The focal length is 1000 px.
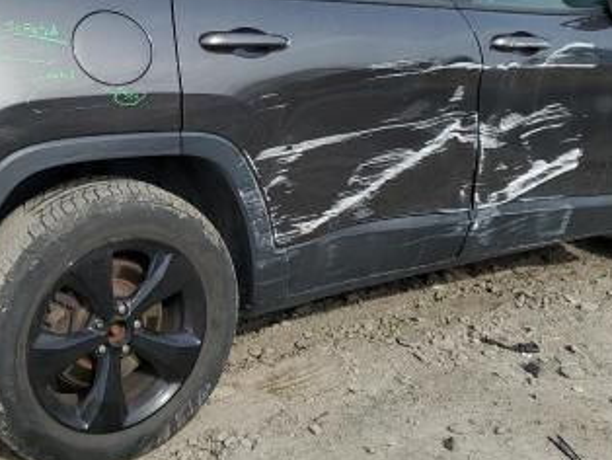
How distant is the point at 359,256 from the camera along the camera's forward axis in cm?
326

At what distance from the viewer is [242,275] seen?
3.05 meters

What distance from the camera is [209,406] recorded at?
3215mm

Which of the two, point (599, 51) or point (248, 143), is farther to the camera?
point (599, 51)

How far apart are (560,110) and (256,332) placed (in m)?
1.36

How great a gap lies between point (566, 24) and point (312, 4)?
3.84ft

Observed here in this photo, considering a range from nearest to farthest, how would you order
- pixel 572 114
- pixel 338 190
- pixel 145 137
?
pixel 145 137
pixel 338 190
pixel 572 114

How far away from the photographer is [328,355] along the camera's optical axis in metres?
3.62

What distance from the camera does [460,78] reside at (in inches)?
130

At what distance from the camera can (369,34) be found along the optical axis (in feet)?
9.99

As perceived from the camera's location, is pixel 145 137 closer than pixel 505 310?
Yes

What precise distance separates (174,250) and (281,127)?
0.47 meters

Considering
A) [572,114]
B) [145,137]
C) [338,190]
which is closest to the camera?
[145,137]

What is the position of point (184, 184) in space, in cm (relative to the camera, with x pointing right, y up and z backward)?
(-36, 13, -292)

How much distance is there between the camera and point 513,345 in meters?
3.81

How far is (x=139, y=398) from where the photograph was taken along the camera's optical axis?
285 centimetres

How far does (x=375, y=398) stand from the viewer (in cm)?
335

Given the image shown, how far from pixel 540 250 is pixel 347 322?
1347 mm

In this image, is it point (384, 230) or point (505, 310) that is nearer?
point (384, 230)

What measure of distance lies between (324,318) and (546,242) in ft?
2.92

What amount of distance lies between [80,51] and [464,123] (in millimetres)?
1414

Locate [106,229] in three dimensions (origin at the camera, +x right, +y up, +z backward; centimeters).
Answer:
(-52, 0, -258)

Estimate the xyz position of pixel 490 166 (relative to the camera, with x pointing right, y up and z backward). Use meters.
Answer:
(0.63, 0.22, -3.50)
